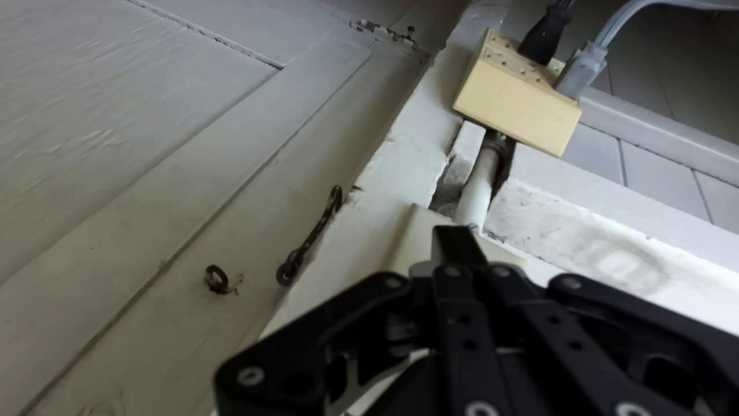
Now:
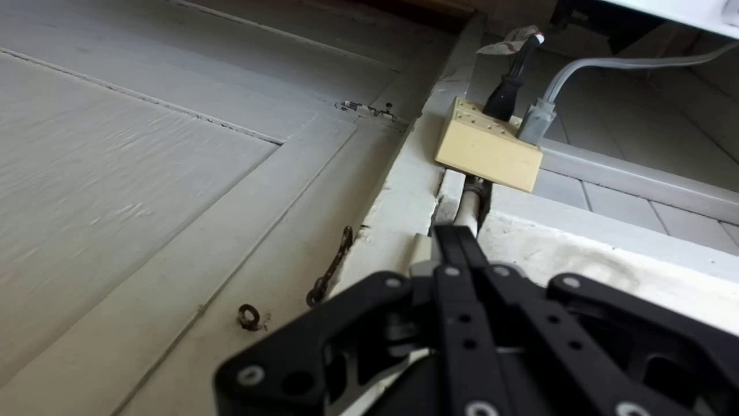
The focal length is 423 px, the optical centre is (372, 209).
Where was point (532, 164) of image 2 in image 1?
[567, 123]
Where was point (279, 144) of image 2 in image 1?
[279, 68]
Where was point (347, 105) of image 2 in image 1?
[364, 25]
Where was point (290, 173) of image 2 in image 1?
[287, 105]
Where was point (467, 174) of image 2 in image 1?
[488, 129]
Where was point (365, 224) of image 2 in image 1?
[357, 185]
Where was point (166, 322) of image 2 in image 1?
[122, 278]
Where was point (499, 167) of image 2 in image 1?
[527, 123]
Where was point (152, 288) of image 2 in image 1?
[111, 236]
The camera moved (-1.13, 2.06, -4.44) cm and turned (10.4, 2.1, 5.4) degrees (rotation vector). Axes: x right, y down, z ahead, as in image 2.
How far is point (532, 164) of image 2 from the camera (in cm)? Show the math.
Match in image 1: (567, 123)
Lens distortion: small
Corrected for the turn = (567, 123) rotated by (-10.4, -2.1, -5.4) degrees = (539, 185)
Parallax in y = 185 - 164 = 21 px
Pixels from centre = 185 - 209 = -24 px
Depth = (focal length · move down - pixels from centre · move ahead) / parallax = (423 · 2.06 - (-24) · (-4.44)) / 21 = (871.38 - 106.56) / 21 = 764.82 / 21 = 36.4 cm
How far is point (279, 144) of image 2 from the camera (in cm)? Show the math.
Match in image 1: (279, 68)
Lens distortion: small
Corrected for the turn = (279, 68) rotated by (-10.4, -2.1, -5.4) degrees = (258, 158)
Parallax in x = 258 - 279 = -21 px
Pixels from centre = 258 - 372 = -114 px
Depth = (focal length · move right - pixels from centre · move ahead) / parallax = (423 · (-1.13) - (-114) · (-4.44)) / (-21) = (-477.99 - 506.16) / (-21) = -984.15 / (-21) = 46.9 cm
